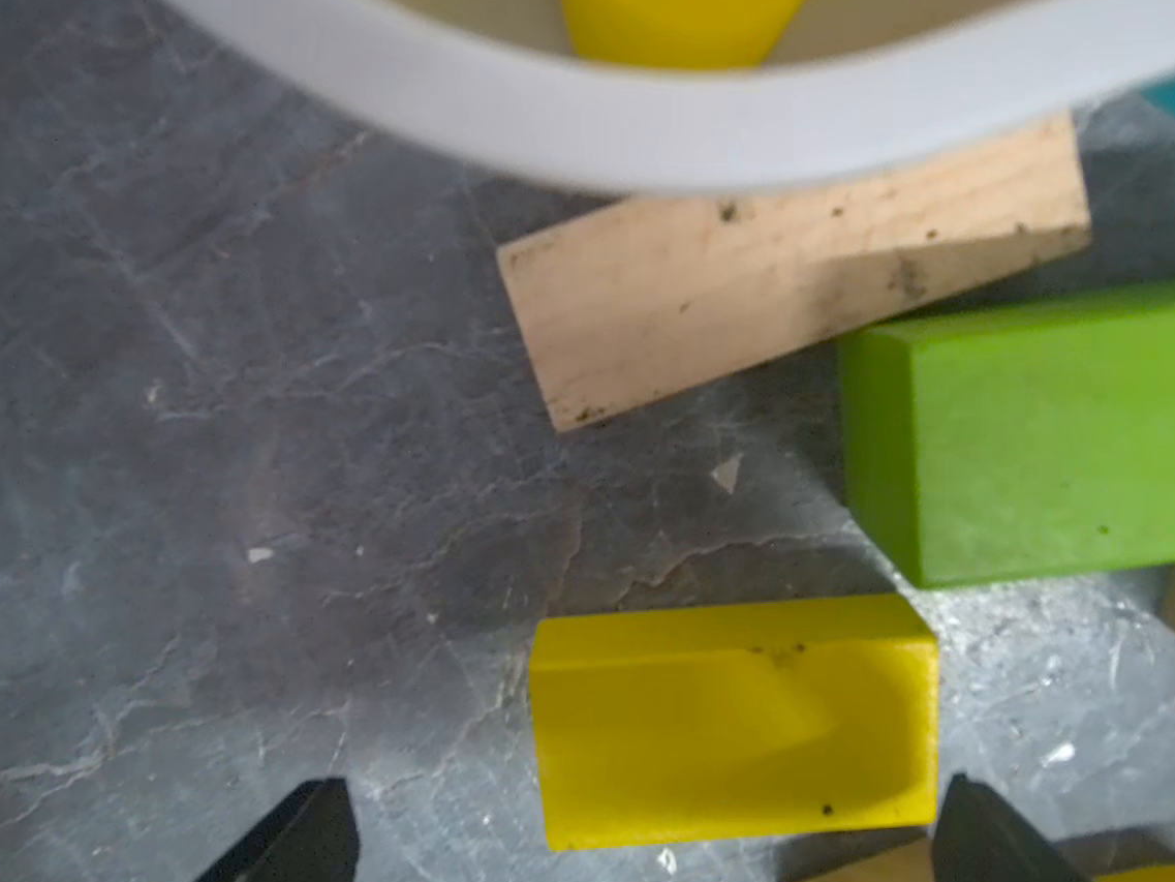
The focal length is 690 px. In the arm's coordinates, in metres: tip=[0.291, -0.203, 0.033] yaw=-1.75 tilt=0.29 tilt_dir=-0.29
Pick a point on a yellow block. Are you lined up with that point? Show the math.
Yellow block: pixel (721, 720)
Going straight down, the gripper lands at: (636, 796)
Offset right in the image ~ 0.012 m
Offset up in the image ~ 0.011 m
Image right, in the arm's axes = (cos(yaw), sin(yaw)) = (cos(-1.75), sin(-1.75)) = (-0.178, -0.984)
Image up, in the arm's axes = (-sin(yaw), cos(yaw)) = (0.984, -0.178)
Move = offset right * image right + offset up * image up = 0.012 * (-0.178, -0.984) + 0.011 * (0.984, -0.178) = (0.009, -0.014) m
Goal = tip + move = (0.291, -0.203) + (0.009, -0.014) = (0.300, -0.217) m
Length of the move = sqrt(0.009**2 + (-0.014)**2) = 0.017 m
Lined up (within 0.02 m)? 0.017 < 0.02, so yes
